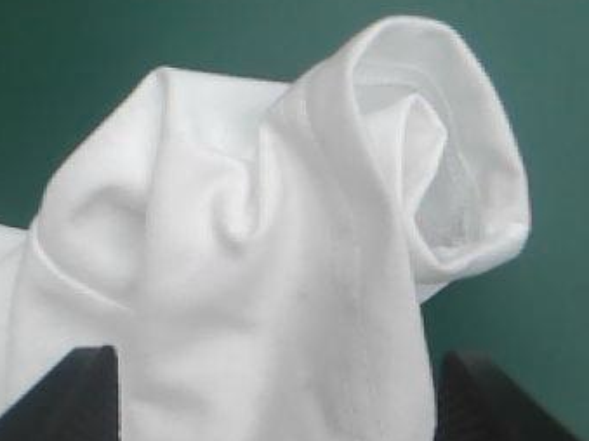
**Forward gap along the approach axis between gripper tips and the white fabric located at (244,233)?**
approximately 7.7cm

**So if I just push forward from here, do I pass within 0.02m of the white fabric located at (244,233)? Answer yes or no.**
yes

